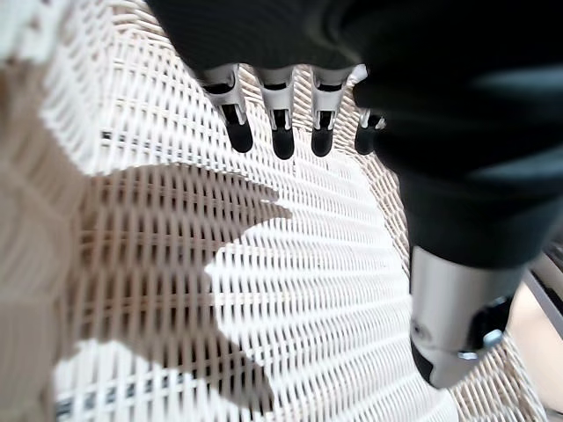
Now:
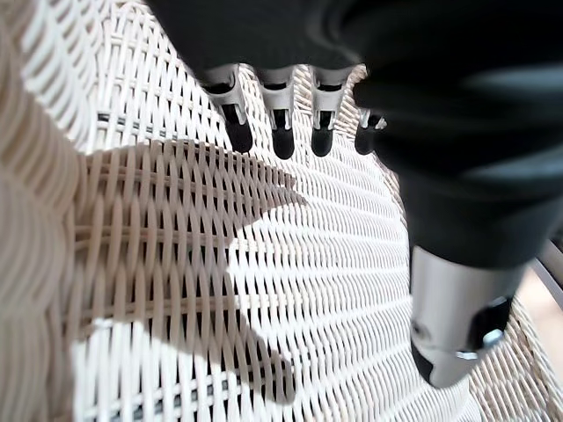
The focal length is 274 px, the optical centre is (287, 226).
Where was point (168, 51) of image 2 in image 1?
[165, 72]
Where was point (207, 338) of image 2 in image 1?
[193, 329]
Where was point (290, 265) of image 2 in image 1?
[274, 267]
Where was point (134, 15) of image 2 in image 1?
[134, 41]
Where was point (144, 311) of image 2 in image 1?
[138, 305]
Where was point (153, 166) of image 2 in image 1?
[149, 178]
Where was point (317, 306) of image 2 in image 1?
[297, 305]
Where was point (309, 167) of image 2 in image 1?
[297, 176]
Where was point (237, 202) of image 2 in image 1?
[226, 210]
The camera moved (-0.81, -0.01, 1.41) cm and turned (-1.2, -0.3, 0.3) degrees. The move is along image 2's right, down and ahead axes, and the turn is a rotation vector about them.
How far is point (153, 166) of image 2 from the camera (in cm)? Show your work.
Same point in image 1: (149, 178)
Lens distortion: small
With the camera's turn undone = (149, 178) rotated by (1.2, 0.3, -0.3) degrees = (150, 173)
Shift in y = 173 − 166 = 7 px, too small to triangulate
Estimated depth ≈ 13.4 cm
